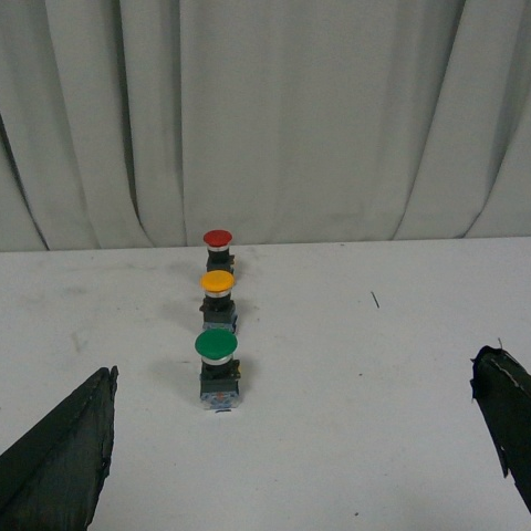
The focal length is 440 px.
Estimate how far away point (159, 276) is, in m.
0.64
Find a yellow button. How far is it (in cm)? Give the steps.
Pixel: (215, 281)
Endpoints: (200, 281), (233, 281)
Apparent span = 233 - 200 = 33 px
True span ≈ 3.6 cm
Depth = focal length × true span / apparent span = 440 × 3.6 / 33 = 48.0 cm
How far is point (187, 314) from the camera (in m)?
0.56
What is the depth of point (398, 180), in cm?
63.9
